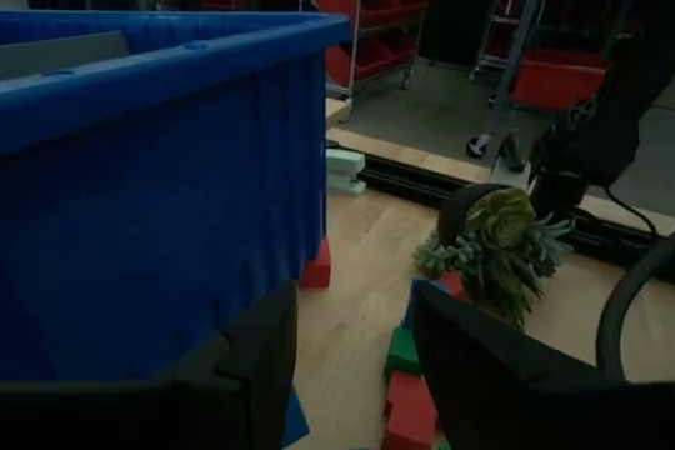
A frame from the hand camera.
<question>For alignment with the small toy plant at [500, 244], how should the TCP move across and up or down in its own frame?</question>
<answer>Right 0.159 metres and down 0.089 metres</answer>
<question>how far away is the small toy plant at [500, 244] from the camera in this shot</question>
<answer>Roughly 0.382 metres</answer>
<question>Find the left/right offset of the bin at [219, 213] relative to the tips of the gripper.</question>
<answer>Left 0.066 metres</answer>
